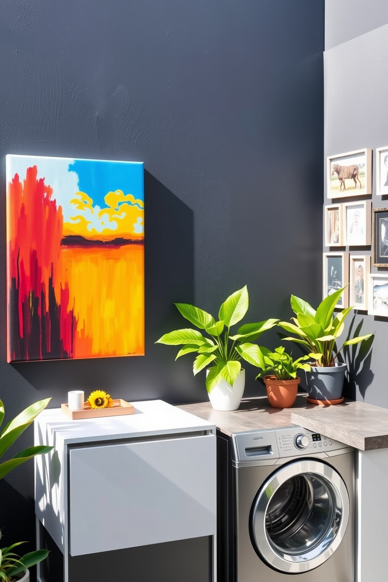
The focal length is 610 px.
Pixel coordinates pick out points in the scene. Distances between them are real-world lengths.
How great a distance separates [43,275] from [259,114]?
1.39m

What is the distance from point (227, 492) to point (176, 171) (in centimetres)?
150

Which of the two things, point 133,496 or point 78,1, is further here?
point 78,1

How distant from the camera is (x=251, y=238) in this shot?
3.13 m

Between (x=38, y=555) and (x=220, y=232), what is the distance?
5.45 ft

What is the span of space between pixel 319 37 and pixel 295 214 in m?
0.96

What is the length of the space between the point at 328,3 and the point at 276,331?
1773 millimetres

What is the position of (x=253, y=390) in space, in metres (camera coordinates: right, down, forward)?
(0.31, 0.52, 3.16)

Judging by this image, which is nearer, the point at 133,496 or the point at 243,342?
the point at 133,496

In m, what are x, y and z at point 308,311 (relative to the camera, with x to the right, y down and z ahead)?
(0.57, 0.10, 3.05)

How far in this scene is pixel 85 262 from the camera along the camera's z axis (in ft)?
8.89

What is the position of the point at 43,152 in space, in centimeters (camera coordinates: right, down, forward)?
(-67, -61, 269)

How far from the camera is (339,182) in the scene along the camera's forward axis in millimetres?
3105

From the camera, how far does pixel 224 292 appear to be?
308 cm

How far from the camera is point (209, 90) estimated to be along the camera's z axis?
302 cm

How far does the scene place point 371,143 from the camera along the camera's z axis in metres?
2.91

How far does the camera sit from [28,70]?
2652mm

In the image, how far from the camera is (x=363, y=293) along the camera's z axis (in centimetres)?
297

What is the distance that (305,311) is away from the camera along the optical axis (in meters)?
3.05

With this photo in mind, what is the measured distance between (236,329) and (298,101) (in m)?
1.26

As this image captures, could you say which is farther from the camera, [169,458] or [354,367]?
[354,367]
